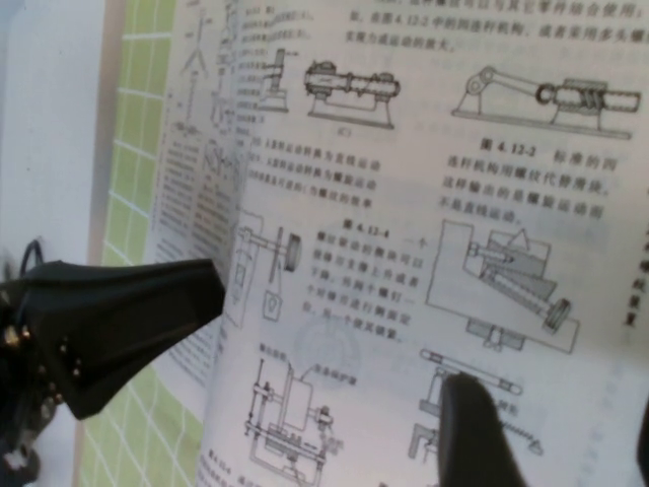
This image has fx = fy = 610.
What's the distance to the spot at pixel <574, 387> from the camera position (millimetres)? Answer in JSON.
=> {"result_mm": 130}
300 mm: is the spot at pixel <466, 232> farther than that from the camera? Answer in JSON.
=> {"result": false}
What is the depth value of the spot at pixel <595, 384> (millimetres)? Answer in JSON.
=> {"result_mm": 127}
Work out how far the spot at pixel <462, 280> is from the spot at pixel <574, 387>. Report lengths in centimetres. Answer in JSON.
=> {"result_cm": 3}
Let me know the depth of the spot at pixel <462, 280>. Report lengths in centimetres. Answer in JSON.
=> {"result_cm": 15}
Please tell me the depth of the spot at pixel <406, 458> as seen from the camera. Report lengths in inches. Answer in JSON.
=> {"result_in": 6}
